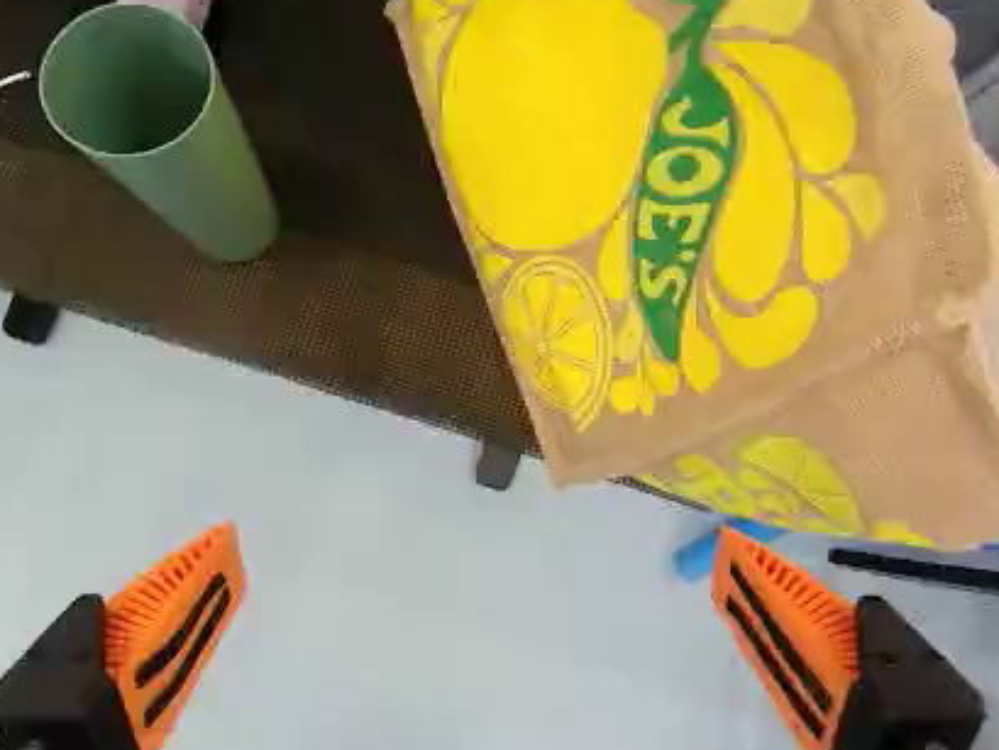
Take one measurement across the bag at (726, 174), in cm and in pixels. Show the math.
Actual size ≈ 28.0 cm
Edge pixels: (476, 265), (959, 90)
Size in pixels = √((959 − 476)² + (265 − 90)²) = 514 px
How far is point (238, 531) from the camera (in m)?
1.020
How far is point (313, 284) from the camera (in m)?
0.457
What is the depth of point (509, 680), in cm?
103.2
